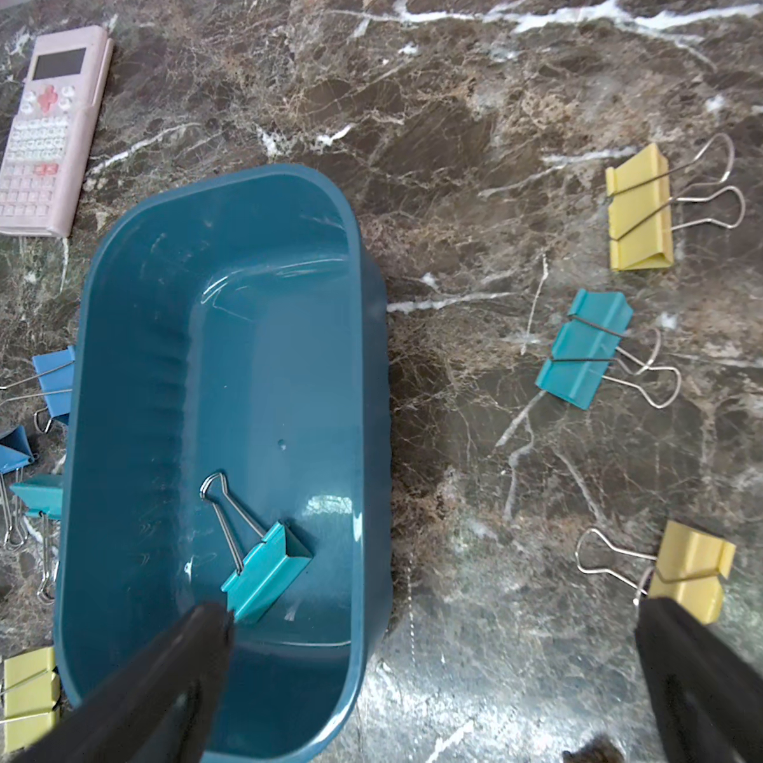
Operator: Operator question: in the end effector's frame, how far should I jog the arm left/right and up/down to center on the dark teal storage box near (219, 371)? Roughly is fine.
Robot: Left by 13cm and down by 3cm.
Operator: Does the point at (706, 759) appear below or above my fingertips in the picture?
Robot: Below.
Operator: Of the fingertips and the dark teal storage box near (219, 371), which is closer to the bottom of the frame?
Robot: The fingertips.
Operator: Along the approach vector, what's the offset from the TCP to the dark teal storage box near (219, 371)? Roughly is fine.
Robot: 18cm.
